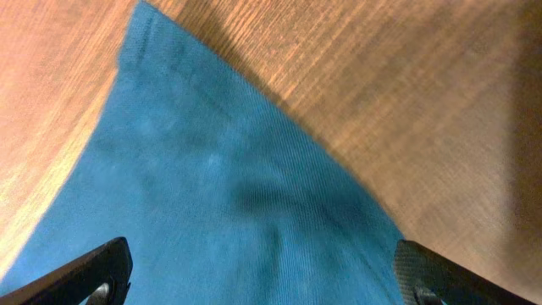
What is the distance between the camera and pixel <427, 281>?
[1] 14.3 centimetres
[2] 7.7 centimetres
[2]
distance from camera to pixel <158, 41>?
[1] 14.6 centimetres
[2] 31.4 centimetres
[1]
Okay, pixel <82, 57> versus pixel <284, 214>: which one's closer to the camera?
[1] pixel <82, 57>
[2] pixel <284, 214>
[2]
